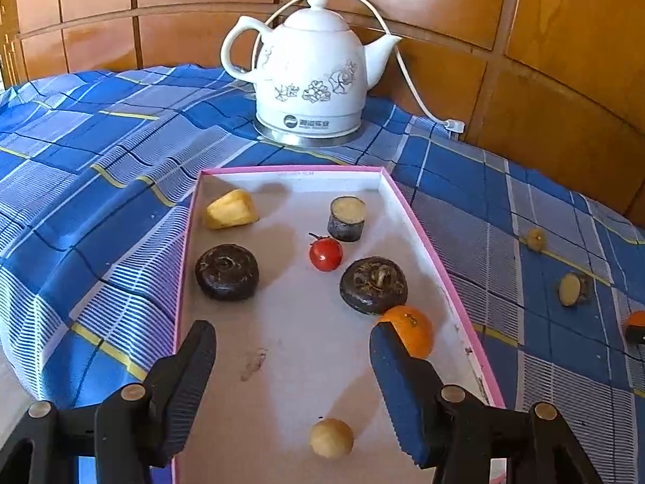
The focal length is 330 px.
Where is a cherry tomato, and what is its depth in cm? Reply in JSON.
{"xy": [325, 254], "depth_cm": 25.0}
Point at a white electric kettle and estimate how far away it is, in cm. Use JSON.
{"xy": [311, 78], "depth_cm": 35.6}
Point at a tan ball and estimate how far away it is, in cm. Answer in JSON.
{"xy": [331, 438], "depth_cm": 15.2}
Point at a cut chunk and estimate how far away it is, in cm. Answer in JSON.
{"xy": [347, 218], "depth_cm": 27.7}
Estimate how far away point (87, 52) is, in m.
0.725
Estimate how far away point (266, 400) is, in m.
0.185
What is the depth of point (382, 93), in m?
0.528
